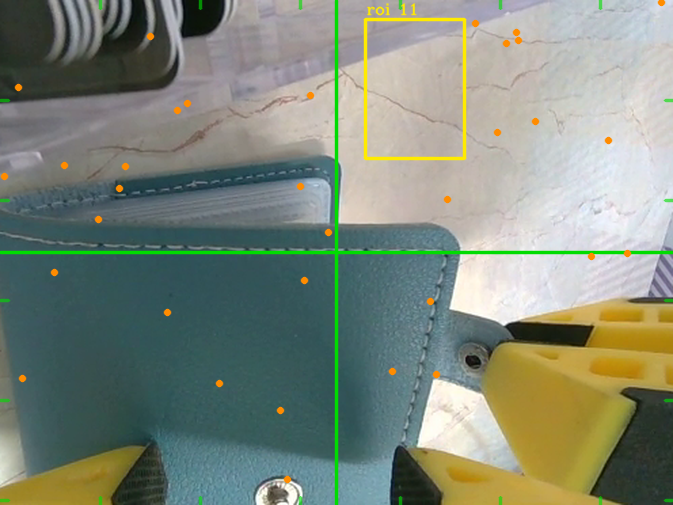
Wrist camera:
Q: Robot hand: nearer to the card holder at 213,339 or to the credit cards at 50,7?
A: the card holder
